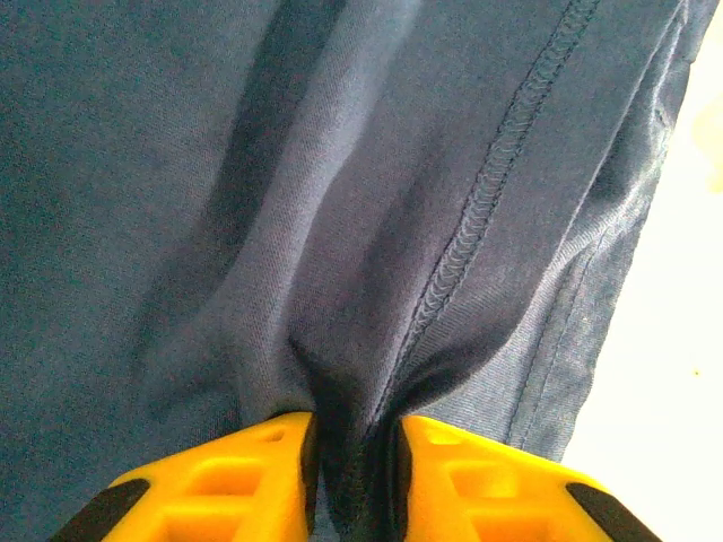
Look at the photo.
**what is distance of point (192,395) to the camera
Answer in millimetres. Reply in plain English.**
Point (192,395) lies at roughly 103 millimetres from the camera.

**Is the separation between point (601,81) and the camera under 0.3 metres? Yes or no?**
yes

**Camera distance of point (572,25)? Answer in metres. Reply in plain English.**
The distance from the camera to point (572,25) is 0.104 metres.

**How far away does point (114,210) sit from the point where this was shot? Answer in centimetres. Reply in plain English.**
Point (114,210) sits 10.4 centimetres from the camera.

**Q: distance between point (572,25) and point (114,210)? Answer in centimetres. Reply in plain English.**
A string stretched from point (572,25) to point (114,210) would measure 11.7 centimetres.

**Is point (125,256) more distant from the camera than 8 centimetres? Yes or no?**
yes

